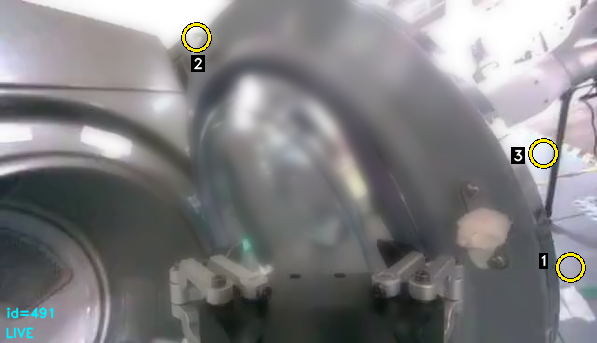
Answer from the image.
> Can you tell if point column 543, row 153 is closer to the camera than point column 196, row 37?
No
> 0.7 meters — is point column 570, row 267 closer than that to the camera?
No
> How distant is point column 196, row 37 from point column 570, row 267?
1.25 meters
